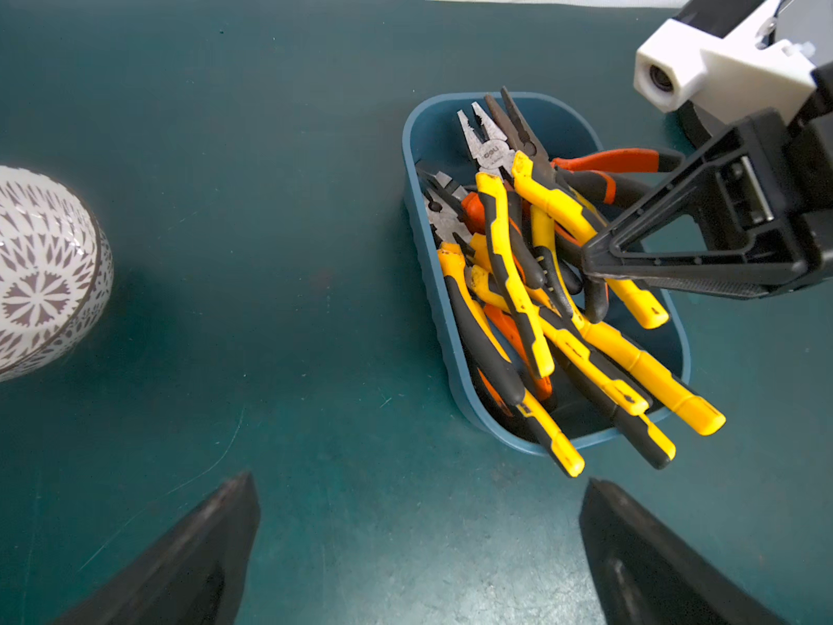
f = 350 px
Prompt: from the fingertips, is the piled pliers near (567, 335) under 0.1 m away
Response: No.

Prompt: How far ahead, along the approach direction, is the white patterned bowl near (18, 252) from the gripper fingers? [m]
Response: 0.142 m.

Prompt: Lateral offset direction of the white patterned bowl relative to the TCP: left or right?
Response: Left.

